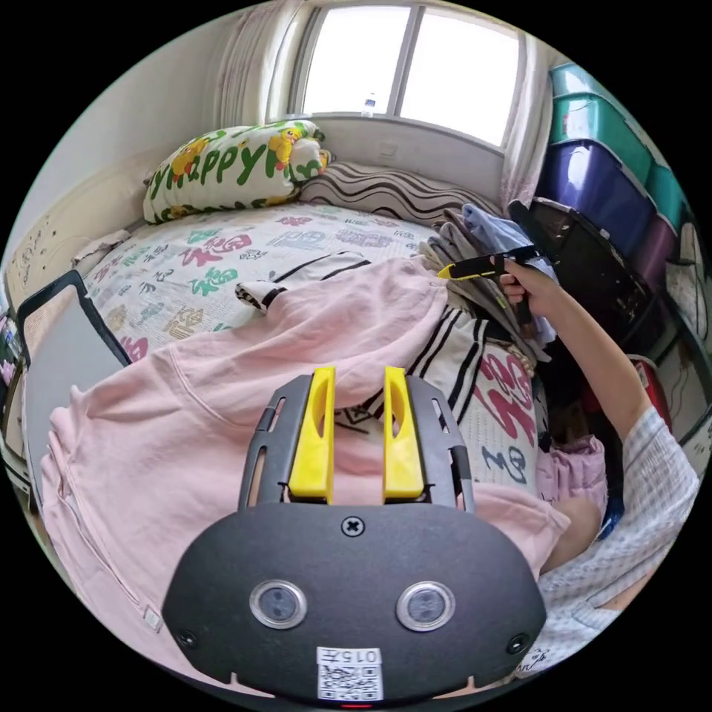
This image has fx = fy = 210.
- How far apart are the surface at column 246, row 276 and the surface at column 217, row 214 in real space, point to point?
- 754 millimeters
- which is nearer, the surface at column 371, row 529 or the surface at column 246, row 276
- the surface at column 371, row 529
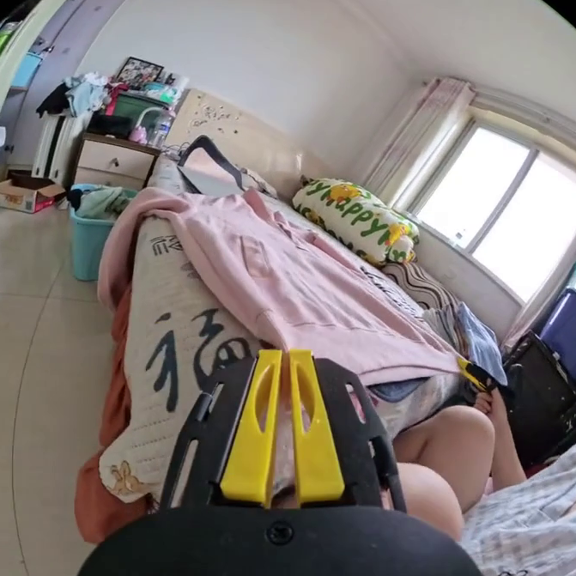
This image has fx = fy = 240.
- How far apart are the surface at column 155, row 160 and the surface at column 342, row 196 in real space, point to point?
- 1353 millimeters
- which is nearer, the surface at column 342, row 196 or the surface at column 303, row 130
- the surface at column 342, row 196
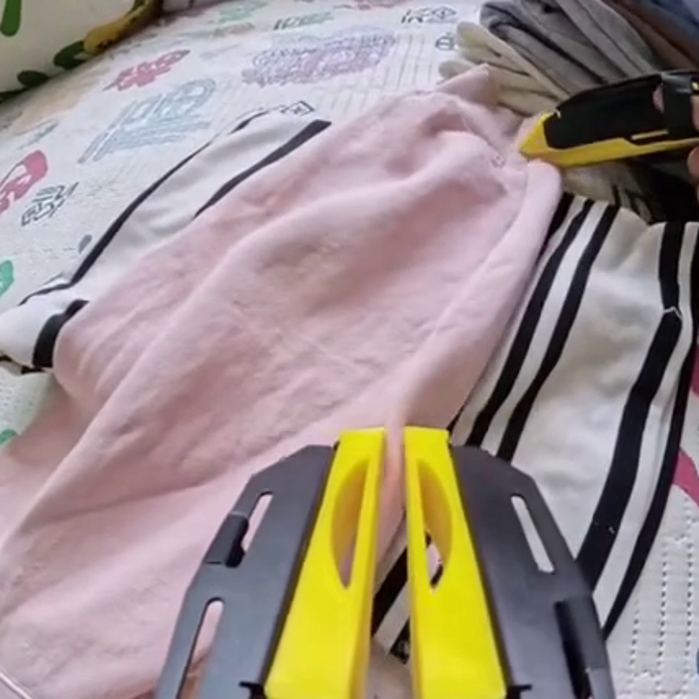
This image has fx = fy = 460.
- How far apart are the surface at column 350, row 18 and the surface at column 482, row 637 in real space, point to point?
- 684 millimeters
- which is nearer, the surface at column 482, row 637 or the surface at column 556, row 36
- the surface at column 482, row 637
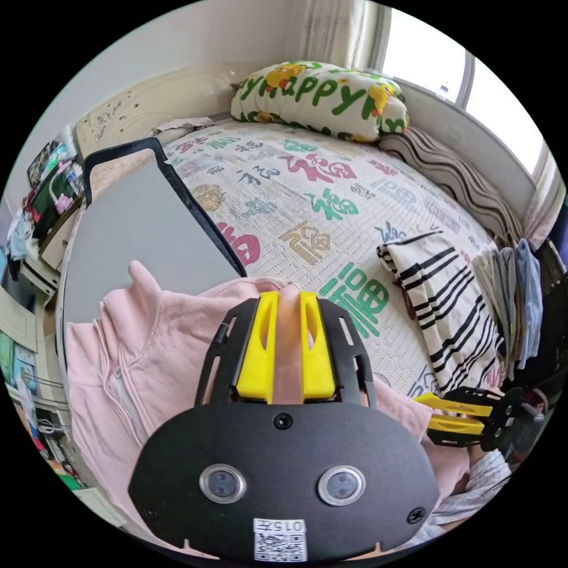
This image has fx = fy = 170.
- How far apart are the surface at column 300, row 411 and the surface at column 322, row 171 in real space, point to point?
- 514 millimeters
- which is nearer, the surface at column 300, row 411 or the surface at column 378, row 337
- the surface at column 300, row 411
